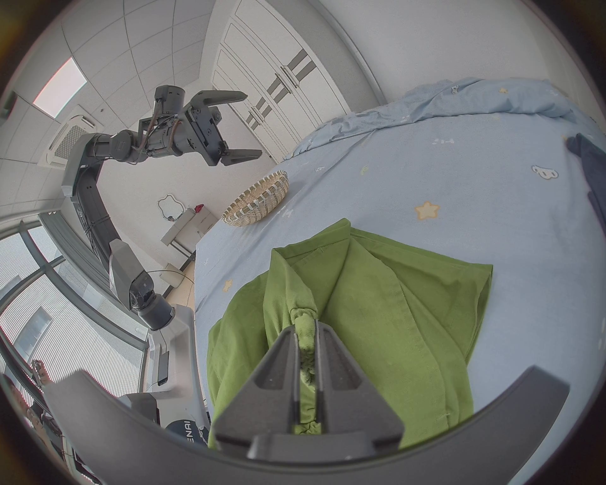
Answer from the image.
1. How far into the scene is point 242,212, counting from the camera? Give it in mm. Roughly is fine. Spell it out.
four hundred fifty-one millimetres
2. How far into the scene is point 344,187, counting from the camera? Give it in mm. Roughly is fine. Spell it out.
three hundred sixty-six millimetres
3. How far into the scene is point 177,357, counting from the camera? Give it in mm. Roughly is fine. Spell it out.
two hundred fifty-one millimetres
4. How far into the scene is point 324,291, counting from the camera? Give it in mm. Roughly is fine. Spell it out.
one hundred fifty-eight millimetres
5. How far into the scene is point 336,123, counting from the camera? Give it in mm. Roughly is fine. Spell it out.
seven hundred fifty-eight millimetres
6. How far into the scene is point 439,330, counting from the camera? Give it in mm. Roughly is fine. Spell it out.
ninety-three millimetres
